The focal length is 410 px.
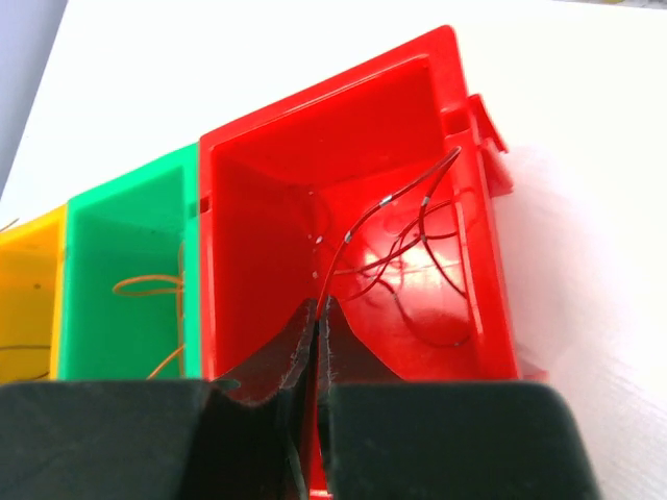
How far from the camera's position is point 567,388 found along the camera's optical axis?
6.55 inches

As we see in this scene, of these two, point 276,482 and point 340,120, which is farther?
point 340,120

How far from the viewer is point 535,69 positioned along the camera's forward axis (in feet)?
0.63

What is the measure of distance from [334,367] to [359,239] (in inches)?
5.65

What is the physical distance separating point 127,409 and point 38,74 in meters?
0.64

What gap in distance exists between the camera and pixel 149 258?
275 mm

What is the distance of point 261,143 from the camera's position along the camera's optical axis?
0.18m

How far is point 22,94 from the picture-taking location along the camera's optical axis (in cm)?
50.6

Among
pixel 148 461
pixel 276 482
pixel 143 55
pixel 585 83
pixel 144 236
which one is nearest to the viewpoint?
pixel 148 461

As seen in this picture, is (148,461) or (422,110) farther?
(422,110)

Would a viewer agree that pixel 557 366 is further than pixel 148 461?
Yes

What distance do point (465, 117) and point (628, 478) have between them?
0.15m

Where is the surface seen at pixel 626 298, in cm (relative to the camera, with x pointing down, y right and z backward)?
(1.8, 11.4, -16.0)

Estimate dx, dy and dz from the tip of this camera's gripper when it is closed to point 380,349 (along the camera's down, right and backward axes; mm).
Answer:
(29, 28, -59)

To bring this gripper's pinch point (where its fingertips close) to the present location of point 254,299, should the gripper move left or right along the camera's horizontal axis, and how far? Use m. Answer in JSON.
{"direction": "left", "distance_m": 0.032}

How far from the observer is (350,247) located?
0.736ft

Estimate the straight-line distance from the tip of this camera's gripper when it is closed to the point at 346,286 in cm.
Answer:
7.5

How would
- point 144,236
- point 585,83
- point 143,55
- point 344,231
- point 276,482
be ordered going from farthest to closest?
point 143,55, point 144,236, point 344,231, point 585,83, point 276,482

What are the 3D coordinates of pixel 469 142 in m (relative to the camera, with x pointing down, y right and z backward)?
(-0.033, 0.040, -0.123)

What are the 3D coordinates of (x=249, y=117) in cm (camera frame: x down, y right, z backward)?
(-5.9, -3.7, -17.7)

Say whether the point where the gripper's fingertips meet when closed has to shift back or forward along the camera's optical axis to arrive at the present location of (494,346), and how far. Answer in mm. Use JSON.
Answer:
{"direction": "back", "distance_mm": 36}

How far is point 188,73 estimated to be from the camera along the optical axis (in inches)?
13.29

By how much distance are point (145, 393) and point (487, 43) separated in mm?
226

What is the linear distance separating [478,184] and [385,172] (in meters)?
0.10

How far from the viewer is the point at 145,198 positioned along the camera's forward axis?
0.23 meters

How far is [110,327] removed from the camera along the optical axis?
9.76 inches

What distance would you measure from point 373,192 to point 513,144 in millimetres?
71
